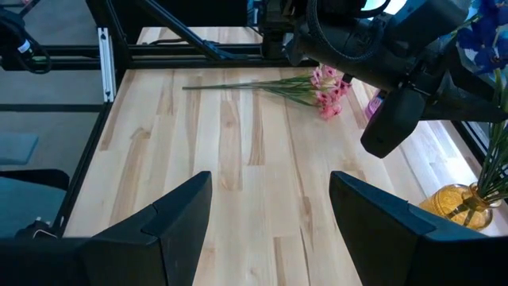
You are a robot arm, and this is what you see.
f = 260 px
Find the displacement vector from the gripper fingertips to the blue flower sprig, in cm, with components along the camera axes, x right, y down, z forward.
[20.0, -11.1, 12.5]
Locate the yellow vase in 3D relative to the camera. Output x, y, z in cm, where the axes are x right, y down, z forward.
[26.9, 8.3, 33.6]
